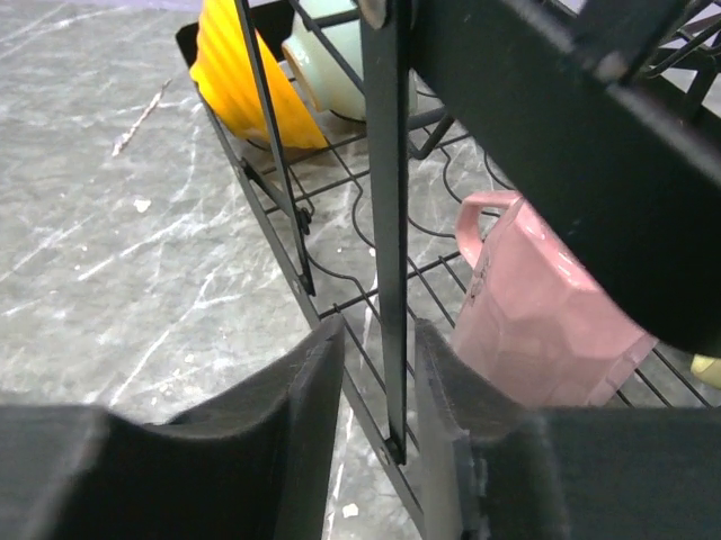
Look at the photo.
Depth estimate for the spot at pixel (116, 453), please.

37 millimetres

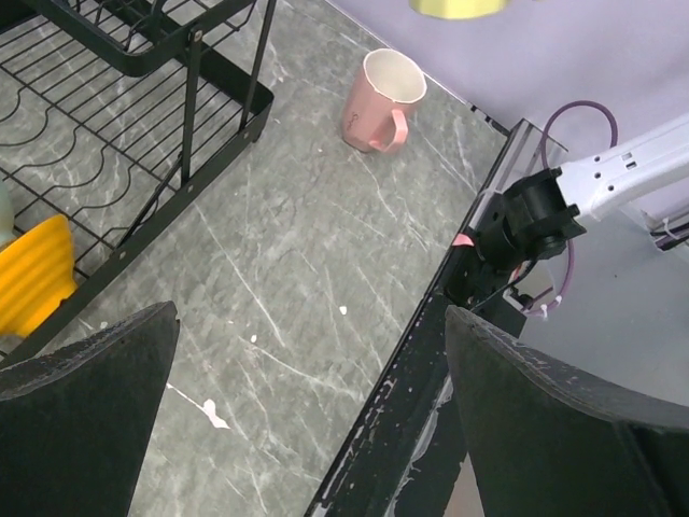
Depth estimate for the spot at pixel (416, 177), please.

649 millimetres

